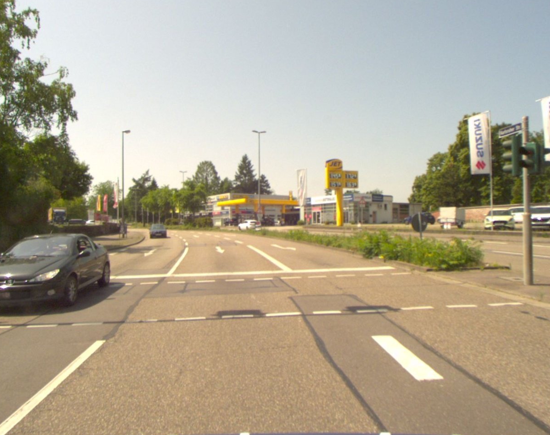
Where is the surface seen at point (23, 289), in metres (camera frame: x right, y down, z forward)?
(-4.43, 1.26, 6.96)

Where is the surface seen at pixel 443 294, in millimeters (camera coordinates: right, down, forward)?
(3436, 1612, 8860)

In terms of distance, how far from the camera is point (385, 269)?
13.3m

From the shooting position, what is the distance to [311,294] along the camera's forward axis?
9.16m

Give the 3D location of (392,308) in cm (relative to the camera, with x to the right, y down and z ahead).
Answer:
(209, 164, 766)

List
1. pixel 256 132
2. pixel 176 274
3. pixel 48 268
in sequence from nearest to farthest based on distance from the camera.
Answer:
pixel 48 268, pixel 176 274, pixel 256 132

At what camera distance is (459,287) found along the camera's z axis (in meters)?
9.76

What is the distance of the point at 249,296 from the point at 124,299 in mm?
2732

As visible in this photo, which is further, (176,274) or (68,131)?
(68,131)

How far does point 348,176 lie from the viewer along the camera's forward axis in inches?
1982

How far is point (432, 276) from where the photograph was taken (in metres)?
11.2

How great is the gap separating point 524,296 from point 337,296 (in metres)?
3.52

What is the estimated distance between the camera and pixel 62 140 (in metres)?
25.7

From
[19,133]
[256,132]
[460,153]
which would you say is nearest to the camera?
[19,133]

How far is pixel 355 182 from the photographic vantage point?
50.5 meters

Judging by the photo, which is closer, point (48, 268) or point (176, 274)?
point (48, 268)

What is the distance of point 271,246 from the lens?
23854mm

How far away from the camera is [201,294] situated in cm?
934

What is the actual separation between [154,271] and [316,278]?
18.8 feet

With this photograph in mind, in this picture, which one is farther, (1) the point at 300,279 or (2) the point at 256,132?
(2) the point at 256,132

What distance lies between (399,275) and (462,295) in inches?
123

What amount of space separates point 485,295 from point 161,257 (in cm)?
1447

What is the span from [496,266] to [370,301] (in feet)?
23.9
